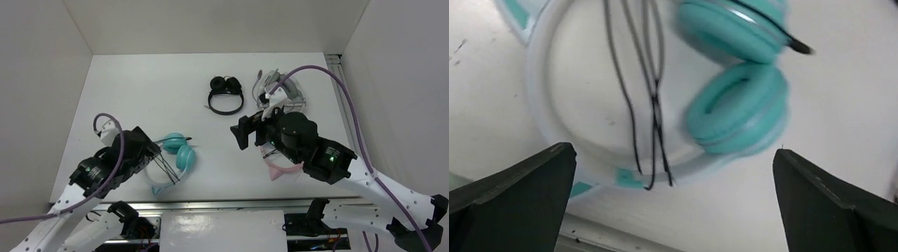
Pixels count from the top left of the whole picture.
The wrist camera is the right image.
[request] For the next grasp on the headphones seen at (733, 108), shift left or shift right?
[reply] right
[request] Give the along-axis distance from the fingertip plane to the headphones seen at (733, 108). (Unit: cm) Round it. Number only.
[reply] 9
